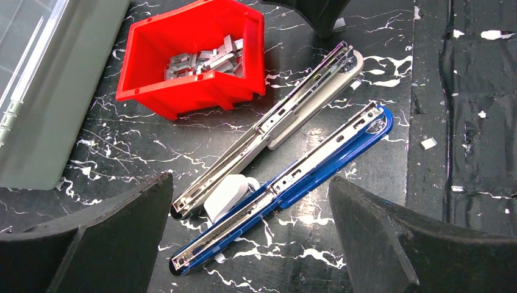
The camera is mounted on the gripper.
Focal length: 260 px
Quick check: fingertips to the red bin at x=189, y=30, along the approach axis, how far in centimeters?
27.9 cm.

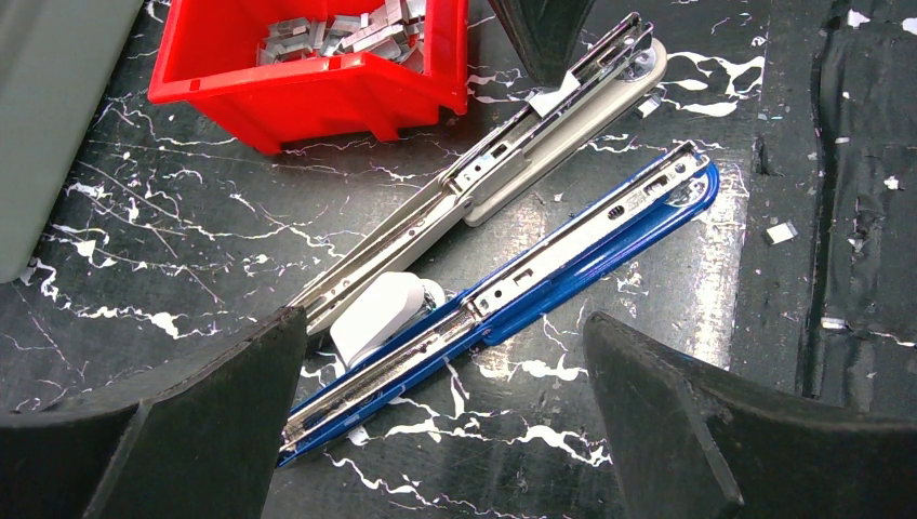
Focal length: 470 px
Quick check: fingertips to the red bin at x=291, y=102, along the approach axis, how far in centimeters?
16.6 cm.

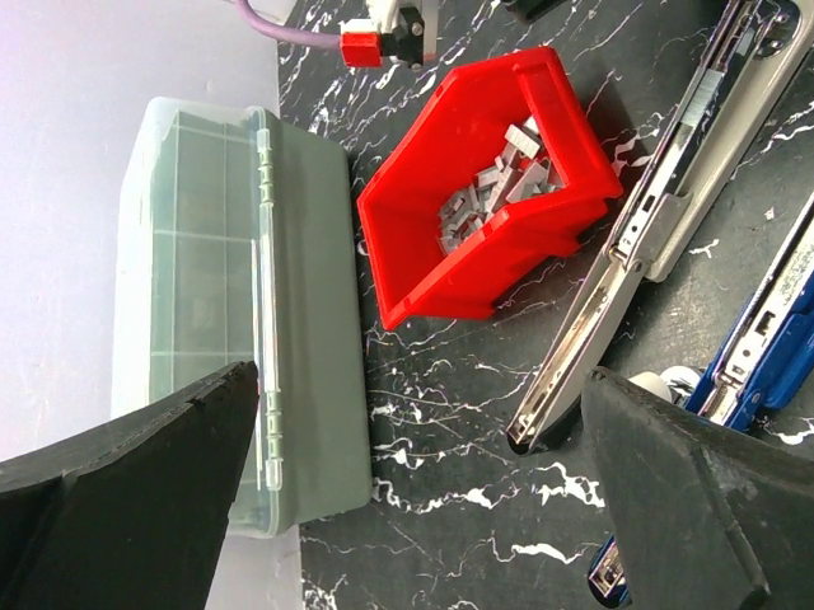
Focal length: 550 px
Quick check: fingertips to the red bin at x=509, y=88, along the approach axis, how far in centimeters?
26.3 cm.

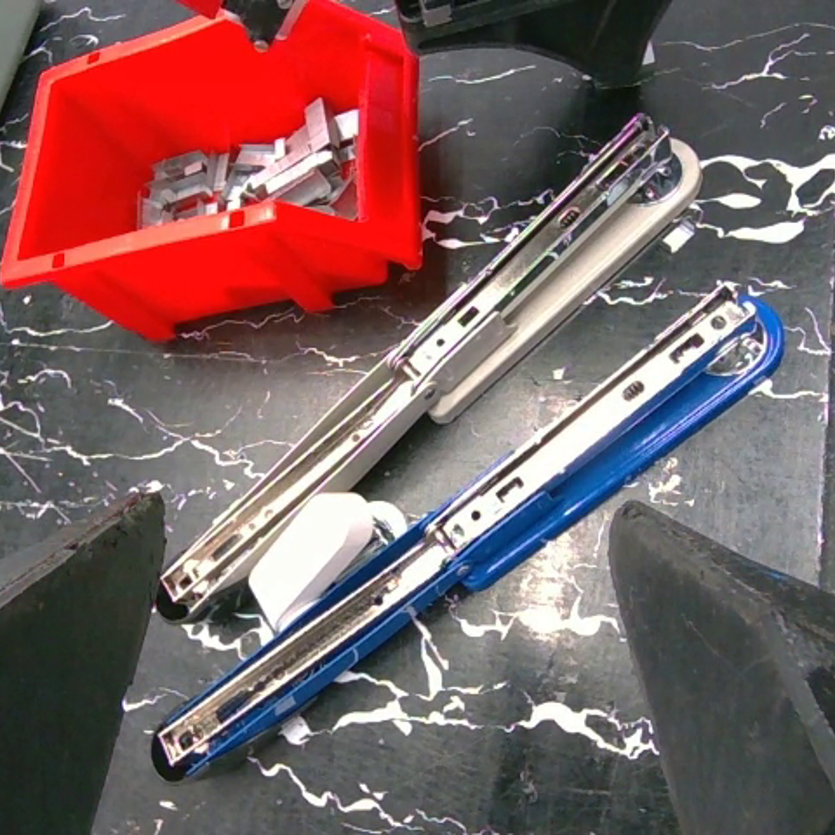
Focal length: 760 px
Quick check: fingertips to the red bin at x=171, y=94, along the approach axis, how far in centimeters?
28.3 cm.

